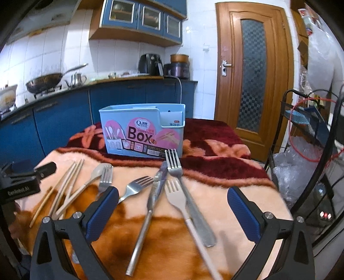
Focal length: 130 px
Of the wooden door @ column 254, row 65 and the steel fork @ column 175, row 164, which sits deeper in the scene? The wooden door
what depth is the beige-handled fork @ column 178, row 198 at Around 18.2 cm
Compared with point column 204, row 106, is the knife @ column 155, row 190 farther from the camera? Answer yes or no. No
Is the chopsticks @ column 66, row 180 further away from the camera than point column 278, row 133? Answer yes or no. No
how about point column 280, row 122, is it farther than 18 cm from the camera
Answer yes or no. Yes
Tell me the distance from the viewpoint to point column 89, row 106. Around 66.8 cm
